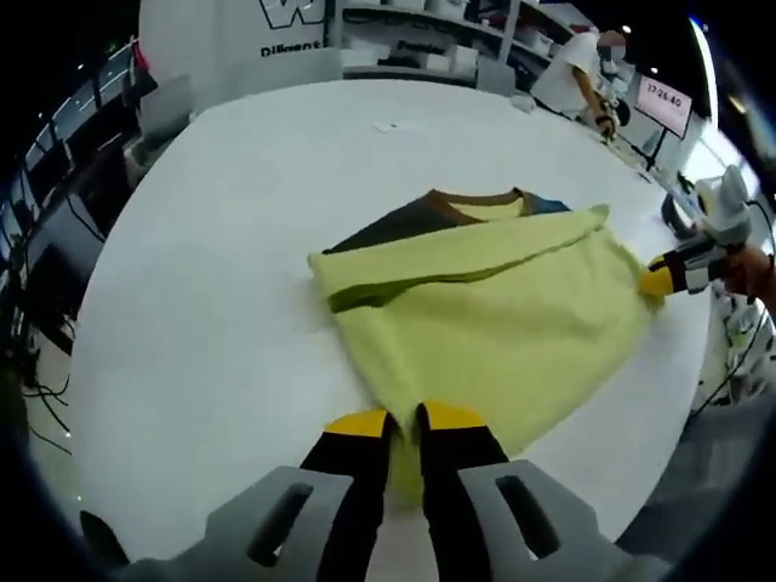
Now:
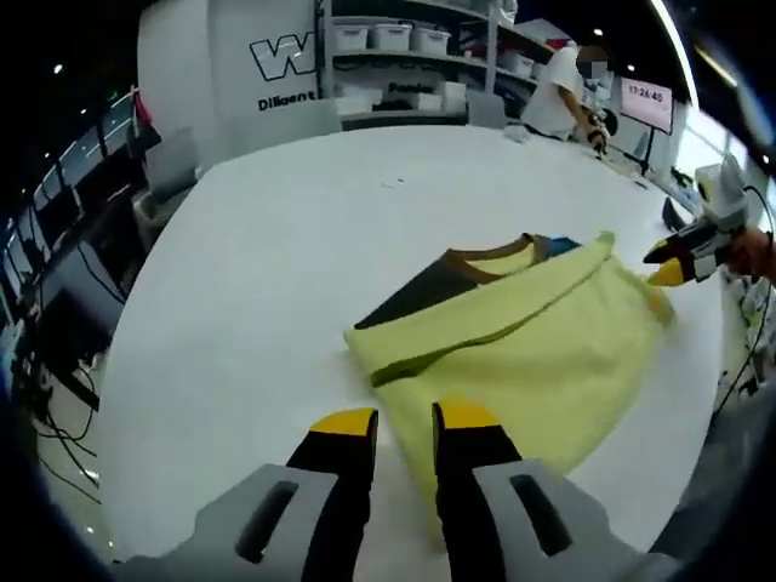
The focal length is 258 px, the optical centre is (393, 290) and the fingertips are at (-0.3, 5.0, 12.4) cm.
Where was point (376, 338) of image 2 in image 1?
[341, 263]
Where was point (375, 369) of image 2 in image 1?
[334, 291]
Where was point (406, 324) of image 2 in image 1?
[375, 252]
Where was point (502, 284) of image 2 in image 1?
[484, 227]
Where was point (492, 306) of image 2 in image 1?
[471, 247]
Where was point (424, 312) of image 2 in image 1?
[397, 243]
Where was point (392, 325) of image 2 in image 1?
[360, 252]
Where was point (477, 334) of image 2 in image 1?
[449, 270]
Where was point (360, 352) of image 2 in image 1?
[322, 274]
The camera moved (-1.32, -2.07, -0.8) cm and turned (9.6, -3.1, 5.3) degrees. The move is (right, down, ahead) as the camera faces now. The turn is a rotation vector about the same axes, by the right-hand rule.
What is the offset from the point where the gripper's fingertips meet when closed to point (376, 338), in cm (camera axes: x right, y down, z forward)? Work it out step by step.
Same point in image 1: (341, 263)
Lens distortion: small
Without the rotation = (341, 263) rotated by (-9.6, 3.1, -5.3) degrees = (355, 311)
Parallax in y = 311 - 338 = -27 px
Pixels from centre = 311 - 290 = 21 px
Depth = (focal length * move down - pixels from centre * move ahead) / parallax = (258 * (-2.07) - 21 * (-0.8)) / (-27) = (-534.06 - (-16.8)) / (-27) = -517.26 / (-27) = 19.2 cm
Right of the camera = (x - centre x) * depth / focal length = (376 - 393) * 19.2 / 258 = -1.3 cm
Down from the camera = (y - centre y) * depth / focal length = (338 - 290) * 19.2 / 258 = 3.6 cm
Offset = (right, down, depth) - fingertips = (-1.3, 3.6, 19.2) - (-0.3, 5.0, 12.4) = (-1.0, -1.4, 6.8) cm
Between the fingers? no
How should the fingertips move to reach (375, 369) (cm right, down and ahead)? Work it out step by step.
Same point in image 1: (334, 291)
Lens distortion: too large to triangulate
Estimated depth: about 16.8 cm
Right of the camera: about -1.2 cm
Down from the camera: about 5.3 cm
Offset = (right, down, depth) - fingertips = (-1.2, 5.3, 16.8) - (-0.3, 5.0, 12.4) = (-0.9, 0.3, 4.4) cm
Between the fingers? no
